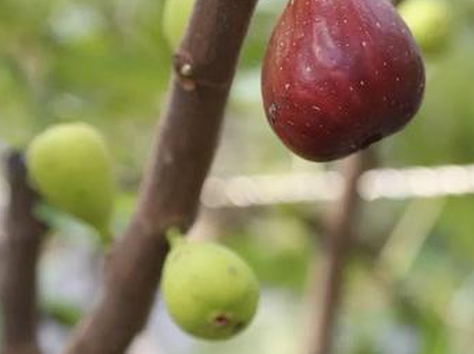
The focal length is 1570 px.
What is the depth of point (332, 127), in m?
0.434
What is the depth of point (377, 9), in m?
0.436
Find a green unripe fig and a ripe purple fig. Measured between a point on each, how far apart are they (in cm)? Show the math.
Green unripe fig: pixel (74, 172), depth: about 54.9 cm
Ripe purple fig: pixel (339, 68), depth: about 43.1 cm
Offset across the image: about 10.0 cm
Depth offset = 54.9 - 43.1 = 11.8 cm
Straight-line distance = sqrt(offset across the image^2 + depth offset^2) = sqrt(10.0^2 + 11.8^2) = 15.5 cm
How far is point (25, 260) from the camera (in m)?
0.614
